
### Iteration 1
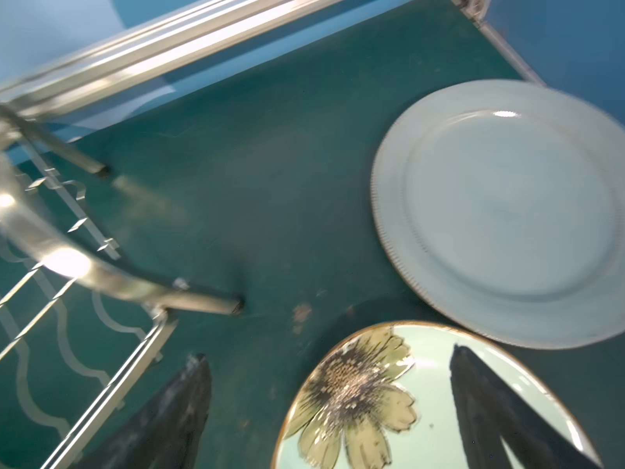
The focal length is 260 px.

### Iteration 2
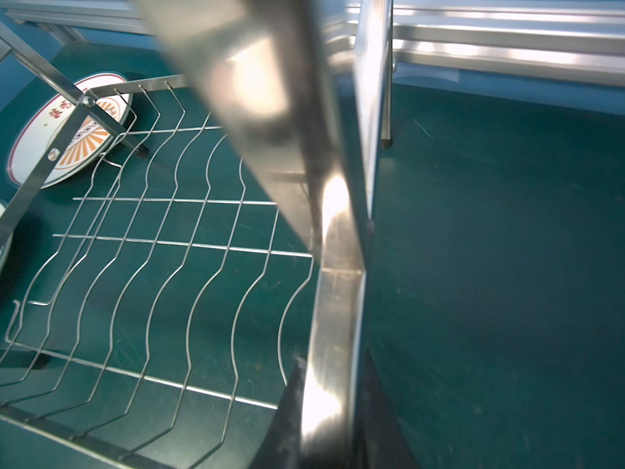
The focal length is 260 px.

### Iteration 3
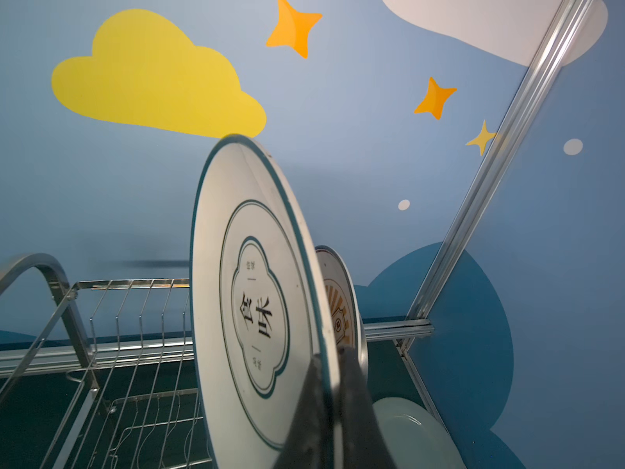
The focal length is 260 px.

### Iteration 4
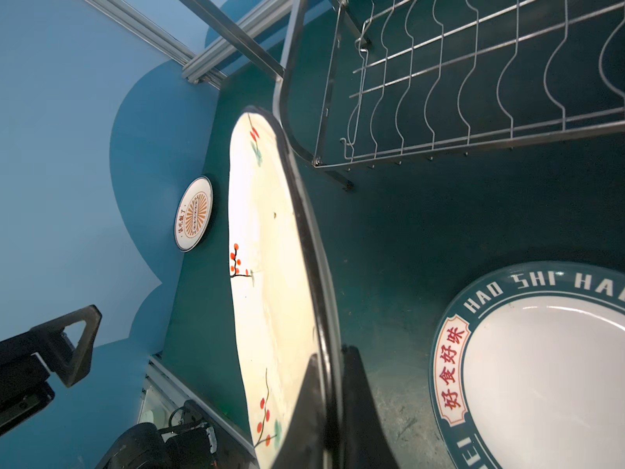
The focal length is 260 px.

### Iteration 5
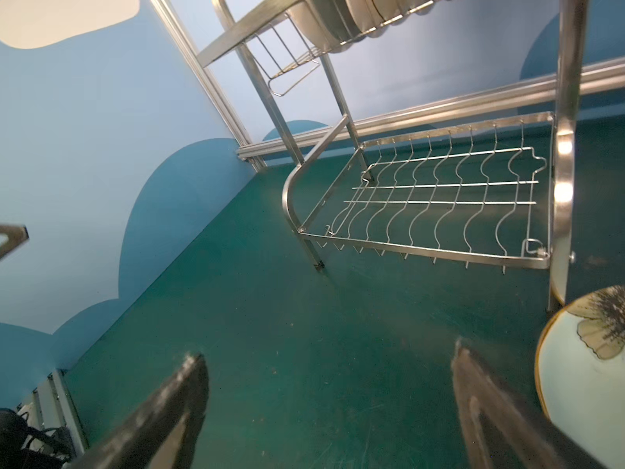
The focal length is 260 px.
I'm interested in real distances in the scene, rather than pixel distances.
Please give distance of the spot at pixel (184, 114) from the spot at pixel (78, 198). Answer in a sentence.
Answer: That's roughly 33.0 cm.
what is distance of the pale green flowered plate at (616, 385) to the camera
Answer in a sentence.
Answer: The depth is 20.8 cm.
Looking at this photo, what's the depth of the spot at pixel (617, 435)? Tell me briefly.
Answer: Maybe 19.2 cm.
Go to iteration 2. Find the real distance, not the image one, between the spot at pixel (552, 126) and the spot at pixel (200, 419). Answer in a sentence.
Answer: The distance is about 36.3 cm.
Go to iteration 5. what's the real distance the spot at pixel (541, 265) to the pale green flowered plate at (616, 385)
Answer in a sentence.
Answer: It comes to 10.1 cm.
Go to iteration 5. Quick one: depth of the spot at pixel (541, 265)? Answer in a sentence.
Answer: The depth is 21.9 cm.
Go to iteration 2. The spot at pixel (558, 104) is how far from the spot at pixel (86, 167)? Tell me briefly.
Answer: approx 52.9 cm
